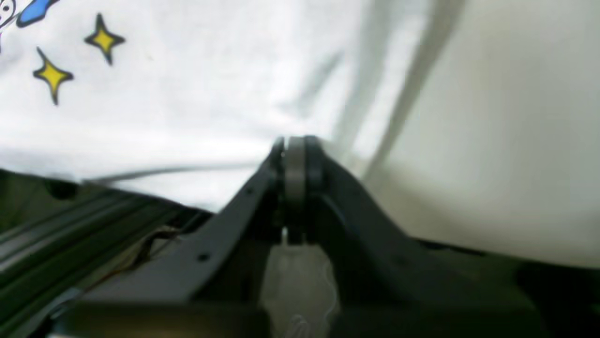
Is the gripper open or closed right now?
It looks closed.

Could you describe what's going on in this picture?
A dark gripper reaches up from the bottom of the view toward a white cloth with yellow stars and a bit of blue printed on it. The cloth lies on a pale, smooth surface, and the area below its edge is dark and cluttered. Much of the picture is blurry.

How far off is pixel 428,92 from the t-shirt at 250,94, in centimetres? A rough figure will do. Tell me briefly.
Just about 10 cm.

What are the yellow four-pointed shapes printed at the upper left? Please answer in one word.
Stars

